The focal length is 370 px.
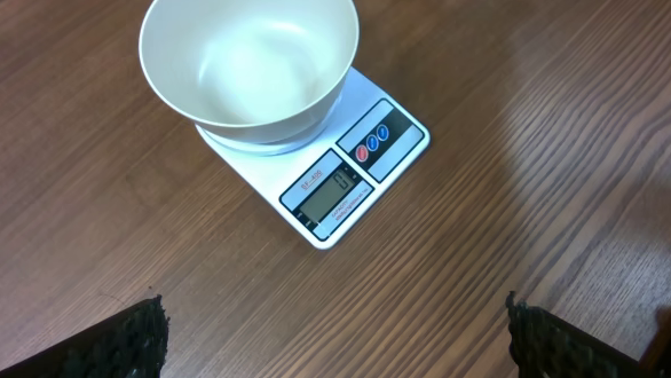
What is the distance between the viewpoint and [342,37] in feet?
0.993

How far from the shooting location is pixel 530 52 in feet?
1.298

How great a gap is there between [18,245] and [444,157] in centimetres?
40.1

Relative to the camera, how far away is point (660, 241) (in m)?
0.328

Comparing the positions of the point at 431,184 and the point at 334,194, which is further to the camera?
the point at 431,184

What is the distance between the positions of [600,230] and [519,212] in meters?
0.076

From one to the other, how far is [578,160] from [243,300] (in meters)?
0.342

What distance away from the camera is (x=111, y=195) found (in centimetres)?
35.4

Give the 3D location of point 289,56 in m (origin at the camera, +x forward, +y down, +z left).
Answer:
(0.348, -0.123, 0.043)

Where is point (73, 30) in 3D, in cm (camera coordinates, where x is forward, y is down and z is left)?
(41.7, -17.6, 29.0)

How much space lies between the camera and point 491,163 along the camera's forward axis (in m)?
0.355

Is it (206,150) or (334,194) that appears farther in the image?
(206,150)

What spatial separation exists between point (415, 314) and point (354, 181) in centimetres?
12.5

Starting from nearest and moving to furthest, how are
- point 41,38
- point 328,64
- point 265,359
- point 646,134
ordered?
point 265,359 → point 328,64 → point 646,134 → point 41,38

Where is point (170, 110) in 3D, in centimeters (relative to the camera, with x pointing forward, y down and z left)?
(38.2, -8.0, 16.8)

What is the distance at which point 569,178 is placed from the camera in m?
0.348

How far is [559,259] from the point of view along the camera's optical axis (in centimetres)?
32.4

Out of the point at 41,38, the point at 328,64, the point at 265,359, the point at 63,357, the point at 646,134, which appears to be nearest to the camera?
the point at 63,357

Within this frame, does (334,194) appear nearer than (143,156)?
Yes

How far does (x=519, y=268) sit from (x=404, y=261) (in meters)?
0.102

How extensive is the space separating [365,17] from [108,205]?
328 millimetres

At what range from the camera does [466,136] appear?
36.4 centimetres

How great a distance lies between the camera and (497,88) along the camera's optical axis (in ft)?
1.252
